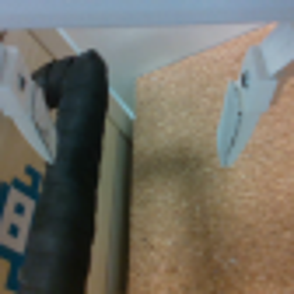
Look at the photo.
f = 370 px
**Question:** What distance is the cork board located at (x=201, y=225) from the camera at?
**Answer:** 0.32 m

